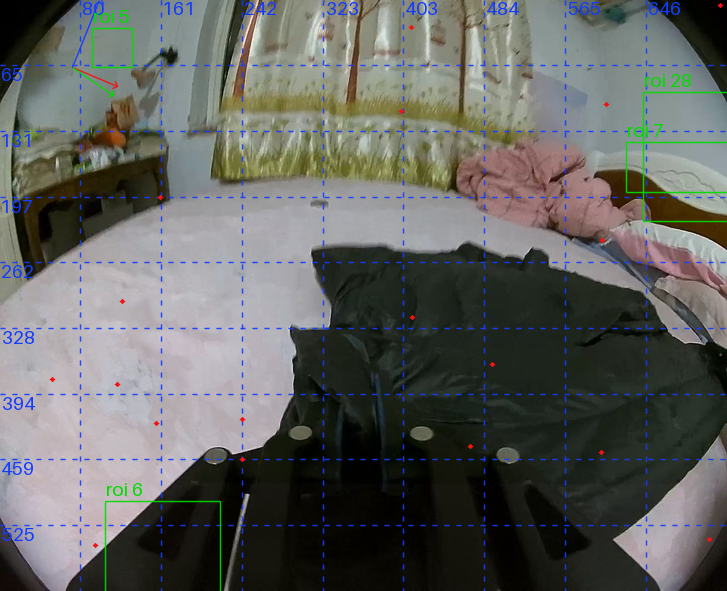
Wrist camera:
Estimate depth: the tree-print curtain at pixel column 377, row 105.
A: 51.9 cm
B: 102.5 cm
B

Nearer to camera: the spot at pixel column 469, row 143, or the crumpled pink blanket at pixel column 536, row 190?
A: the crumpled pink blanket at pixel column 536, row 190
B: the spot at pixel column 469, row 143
A

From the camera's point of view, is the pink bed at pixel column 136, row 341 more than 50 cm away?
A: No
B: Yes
A

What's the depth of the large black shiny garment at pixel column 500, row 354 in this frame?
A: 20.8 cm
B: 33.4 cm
A

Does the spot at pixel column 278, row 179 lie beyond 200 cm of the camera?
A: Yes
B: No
B

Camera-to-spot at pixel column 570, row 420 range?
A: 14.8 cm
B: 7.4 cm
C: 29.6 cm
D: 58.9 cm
A

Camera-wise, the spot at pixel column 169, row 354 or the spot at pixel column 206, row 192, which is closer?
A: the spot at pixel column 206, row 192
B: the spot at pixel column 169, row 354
B

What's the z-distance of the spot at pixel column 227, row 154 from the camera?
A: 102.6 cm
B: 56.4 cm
A

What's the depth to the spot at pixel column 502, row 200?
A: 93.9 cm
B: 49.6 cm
A

